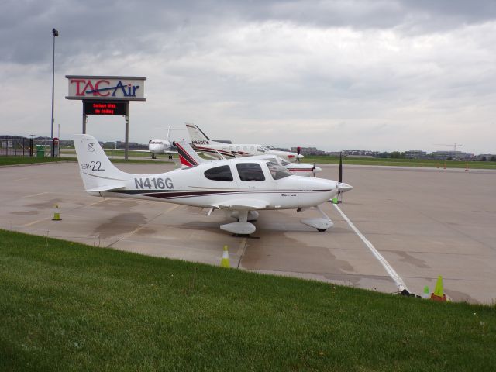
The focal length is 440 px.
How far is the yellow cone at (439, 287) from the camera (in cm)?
678.9
